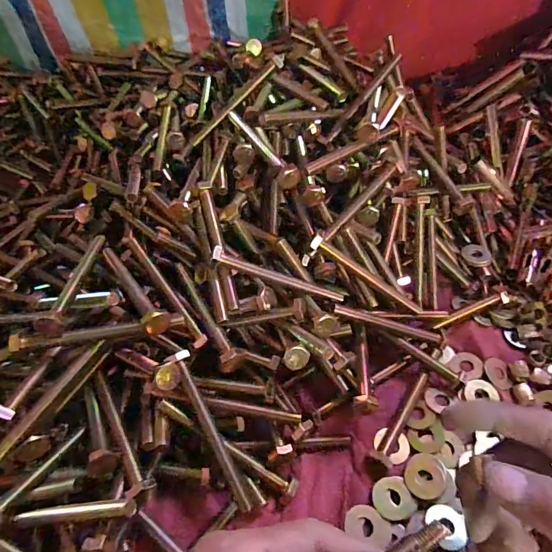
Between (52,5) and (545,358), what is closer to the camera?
(545,358)

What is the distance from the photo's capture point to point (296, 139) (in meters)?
0.344

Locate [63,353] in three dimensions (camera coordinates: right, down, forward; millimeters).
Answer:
(-145, 53, 268)

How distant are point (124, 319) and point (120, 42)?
427 millimetres

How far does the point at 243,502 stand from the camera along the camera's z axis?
0.784ft

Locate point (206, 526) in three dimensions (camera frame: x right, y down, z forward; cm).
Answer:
(-4.5, 16.1, 25.2)

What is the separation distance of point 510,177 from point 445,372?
206 millimetres

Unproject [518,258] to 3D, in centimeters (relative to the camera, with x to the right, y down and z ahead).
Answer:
(21.8, -1.6, 35.4)

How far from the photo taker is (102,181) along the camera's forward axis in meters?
0.357

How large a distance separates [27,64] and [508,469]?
692 millimetres

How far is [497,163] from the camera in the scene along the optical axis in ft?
1.214

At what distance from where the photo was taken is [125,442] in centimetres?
24.2

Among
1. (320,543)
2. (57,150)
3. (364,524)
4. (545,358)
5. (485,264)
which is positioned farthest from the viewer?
(57,150)

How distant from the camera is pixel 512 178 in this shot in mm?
373

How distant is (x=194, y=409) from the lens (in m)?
0.253

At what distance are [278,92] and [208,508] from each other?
0.341m

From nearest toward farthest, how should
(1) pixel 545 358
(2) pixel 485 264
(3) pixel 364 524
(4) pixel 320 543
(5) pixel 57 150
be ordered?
(4) pixel 320 543
(3) pixel 364 524
(1) pixel 545 358
(2) pixel 485 264
(5) pixel 57 150

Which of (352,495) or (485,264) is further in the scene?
(485,264)

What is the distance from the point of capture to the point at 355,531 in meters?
0.244

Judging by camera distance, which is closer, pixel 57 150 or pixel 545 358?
pixel 545 358

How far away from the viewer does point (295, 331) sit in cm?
27.2

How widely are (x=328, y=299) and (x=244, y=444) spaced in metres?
0.117
